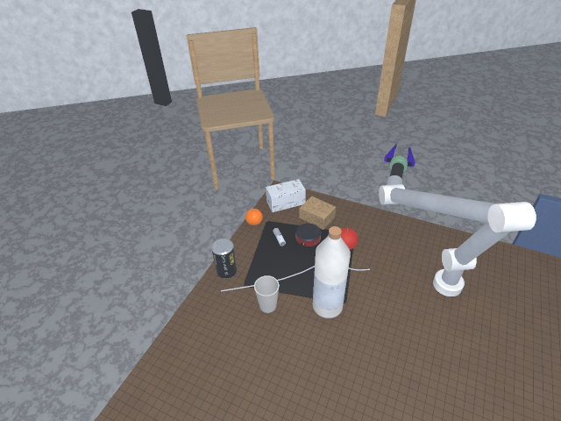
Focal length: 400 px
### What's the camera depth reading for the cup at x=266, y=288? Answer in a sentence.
The camera's distance to the cup at x=266, y=288 comes out to 116.0 centimetres.

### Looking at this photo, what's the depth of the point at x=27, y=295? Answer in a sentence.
From the look of it, the point at x=27, y=295 is 201.9 centimetres from the camera.

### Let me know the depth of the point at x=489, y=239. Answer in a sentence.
Seen from the camera, the point at x=489, y=239 lies at a depth of 93.9 centimetres.

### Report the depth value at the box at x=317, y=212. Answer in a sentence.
From the lens, the box at x=317, y=212 is about 138.5 centimetres away.

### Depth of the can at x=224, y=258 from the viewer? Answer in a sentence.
The camera's distance to the can at x=224, y=258 comes out to 118.0 centimetres.

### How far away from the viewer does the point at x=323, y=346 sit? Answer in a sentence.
The point at x=323, y=346 sits 107.3 centimetres from the camera.

